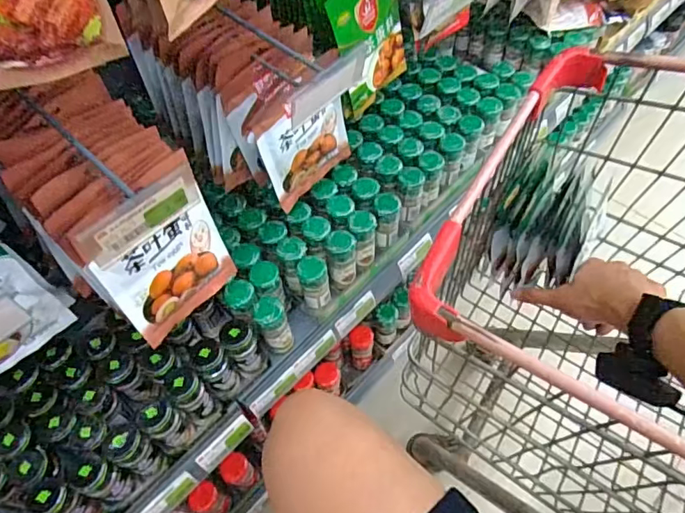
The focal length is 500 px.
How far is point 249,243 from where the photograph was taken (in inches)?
27.28

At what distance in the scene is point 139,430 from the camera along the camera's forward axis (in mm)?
564

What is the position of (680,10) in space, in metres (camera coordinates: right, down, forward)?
(0.808, -0.590, 1.187)

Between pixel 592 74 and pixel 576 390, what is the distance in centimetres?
34.0

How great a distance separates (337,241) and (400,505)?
0.357 metres

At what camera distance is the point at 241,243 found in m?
0.694

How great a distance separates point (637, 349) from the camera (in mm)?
468

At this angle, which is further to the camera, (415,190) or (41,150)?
(415,190)

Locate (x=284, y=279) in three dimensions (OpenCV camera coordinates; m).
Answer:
(-0.082, 0.032, 0.698)

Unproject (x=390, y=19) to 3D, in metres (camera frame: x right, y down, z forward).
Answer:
(0.067, -0.329, 0.686)

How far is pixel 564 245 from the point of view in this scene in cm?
57.9

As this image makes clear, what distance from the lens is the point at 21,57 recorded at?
343mm

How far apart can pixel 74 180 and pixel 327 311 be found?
1.277ft

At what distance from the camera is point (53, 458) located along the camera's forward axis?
557mm

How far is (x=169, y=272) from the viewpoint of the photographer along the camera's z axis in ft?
1.649

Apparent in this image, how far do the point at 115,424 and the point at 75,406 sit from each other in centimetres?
4.9

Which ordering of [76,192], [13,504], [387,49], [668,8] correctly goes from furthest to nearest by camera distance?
1. [668,8]
2. [387,49]
3. [13,504]
4. [76,192]

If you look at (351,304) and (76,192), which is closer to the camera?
(76,192)

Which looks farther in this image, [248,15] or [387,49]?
[387,49]

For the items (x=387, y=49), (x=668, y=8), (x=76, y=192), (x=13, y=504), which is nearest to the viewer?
(x=76, y=192)

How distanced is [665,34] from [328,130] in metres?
1.046

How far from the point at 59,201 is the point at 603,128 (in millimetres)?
1184

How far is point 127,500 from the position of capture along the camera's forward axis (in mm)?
593
